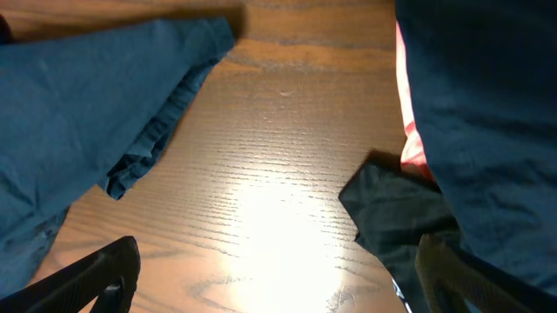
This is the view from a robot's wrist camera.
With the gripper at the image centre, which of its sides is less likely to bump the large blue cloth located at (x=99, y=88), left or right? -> right
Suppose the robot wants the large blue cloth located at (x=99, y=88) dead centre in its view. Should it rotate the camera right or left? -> left
